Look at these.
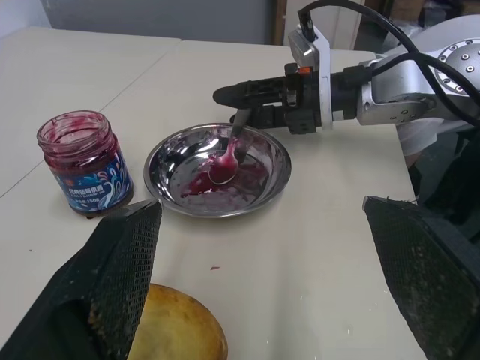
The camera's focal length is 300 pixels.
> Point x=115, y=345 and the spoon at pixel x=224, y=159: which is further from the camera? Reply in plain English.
The spoon at pixel x=224, y=159 is the farther one.
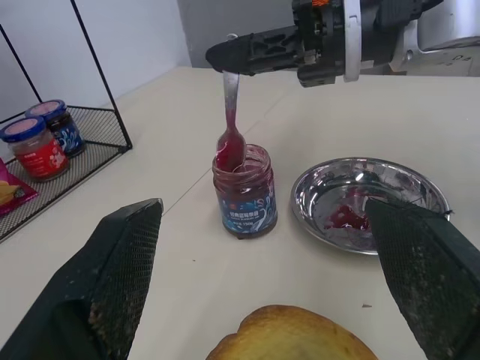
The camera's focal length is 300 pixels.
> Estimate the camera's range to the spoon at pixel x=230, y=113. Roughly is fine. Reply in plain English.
The spoon at pixel x=230, y=113 sits about 25 cm away.
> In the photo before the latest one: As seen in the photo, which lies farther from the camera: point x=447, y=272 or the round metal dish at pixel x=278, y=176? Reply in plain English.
That's the round metal dish at pixel x=278, y=176.
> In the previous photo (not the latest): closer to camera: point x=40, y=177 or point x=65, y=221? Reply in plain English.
That would be point x=65, y=221.
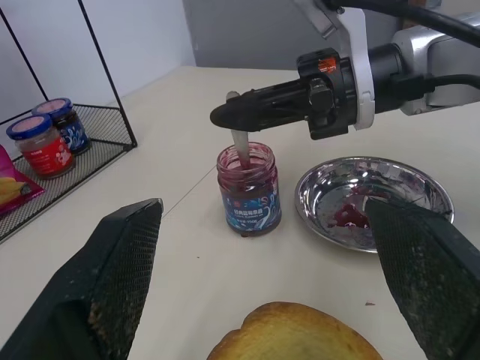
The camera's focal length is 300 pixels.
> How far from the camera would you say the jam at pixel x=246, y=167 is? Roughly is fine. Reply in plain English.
The depth is 26 cm.
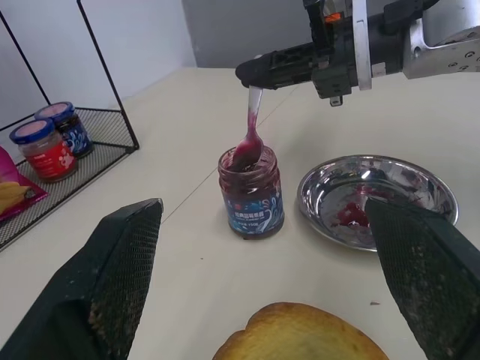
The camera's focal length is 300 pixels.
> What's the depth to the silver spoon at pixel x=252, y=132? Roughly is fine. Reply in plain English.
It's roughly 25 cm from the lens.
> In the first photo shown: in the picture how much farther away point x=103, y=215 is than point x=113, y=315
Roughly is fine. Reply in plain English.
It's 20 cm farther away.
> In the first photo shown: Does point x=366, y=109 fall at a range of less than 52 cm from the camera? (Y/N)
Y
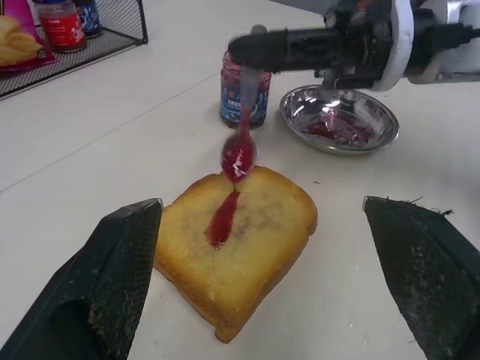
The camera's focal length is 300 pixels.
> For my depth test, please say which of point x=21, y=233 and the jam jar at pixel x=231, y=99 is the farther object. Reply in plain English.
the jam jar at pixel x=231, y=99
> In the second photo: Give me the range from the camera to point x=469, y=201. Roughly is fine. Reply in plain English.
Around 29 cm.
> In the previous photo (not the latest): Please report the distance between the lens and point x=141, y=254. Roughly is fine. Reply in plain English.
About 8 cm.
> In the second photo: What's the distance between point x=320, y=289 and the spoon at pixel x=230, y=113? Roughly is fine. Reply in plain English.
It comes to 16 cm.
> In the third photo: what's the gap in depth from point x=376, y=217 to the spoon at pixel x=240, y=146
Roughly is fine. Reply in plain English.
Around 15 cm, I think.
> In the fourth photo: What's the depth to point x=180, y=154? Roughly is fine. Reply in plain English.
I'd say 45 cm.
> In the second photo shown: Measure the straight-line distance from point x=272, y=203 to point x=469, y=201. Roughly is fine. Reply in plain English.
Somewhere around 19 cm.
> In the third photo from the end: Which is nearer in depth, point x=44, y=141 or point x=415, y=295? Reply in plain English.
Point x=415, y=295 is closest.
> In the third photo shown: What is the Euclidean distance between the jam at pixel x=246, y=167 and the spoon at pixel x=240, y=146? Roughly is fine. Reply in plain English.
My estimate is 2 cm.
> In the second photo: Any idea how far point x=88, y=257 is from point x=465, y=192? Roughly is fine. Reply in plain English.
roughly 35 cm
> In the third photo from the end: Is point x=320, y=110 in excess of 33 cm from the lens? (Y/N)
N
